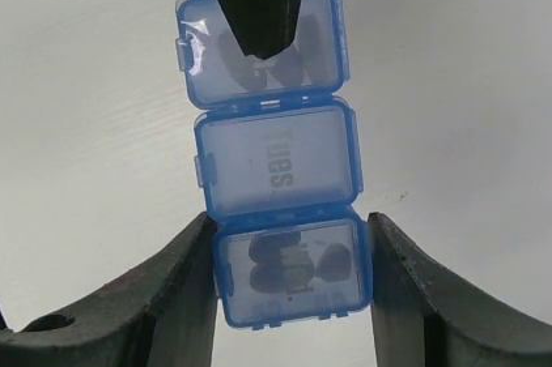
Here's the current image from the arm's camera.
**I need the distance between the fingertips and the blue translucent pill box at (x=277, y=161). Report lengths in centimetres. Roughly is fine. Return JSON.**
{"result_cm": 3}

